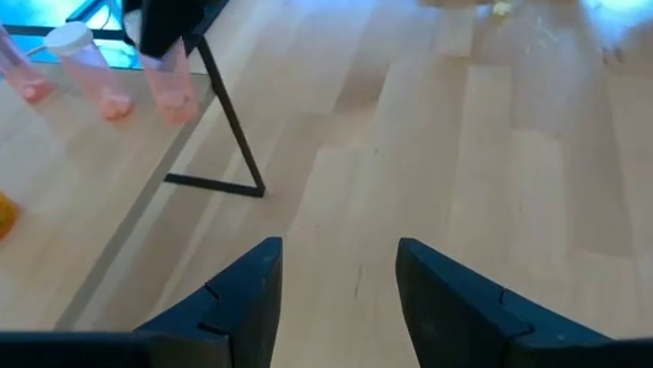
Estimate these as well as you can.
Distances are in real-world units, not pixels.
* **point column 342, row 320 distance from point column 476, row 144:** 22.8 cm.
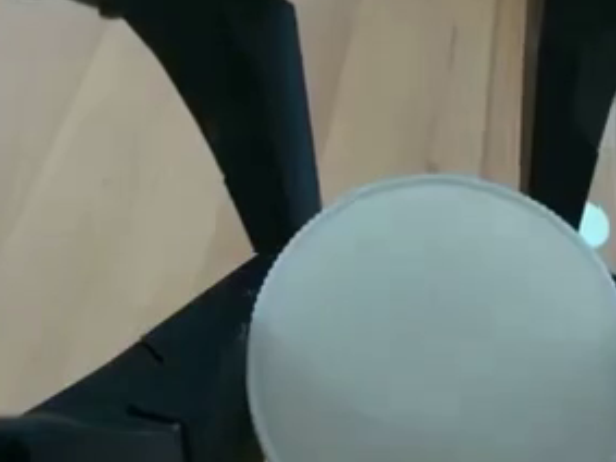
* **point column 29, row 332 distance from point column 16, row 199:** 7.3 cm.
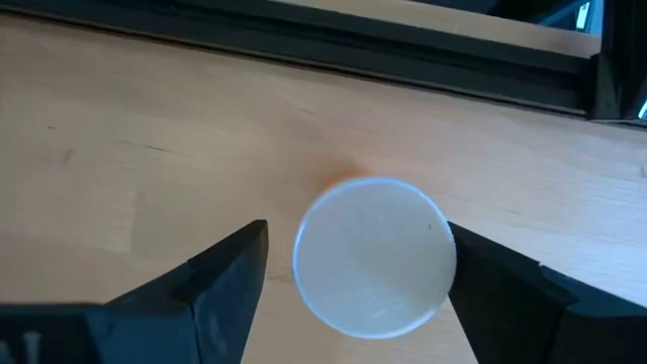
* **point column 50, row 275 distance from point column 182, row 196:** 7.5 cm.
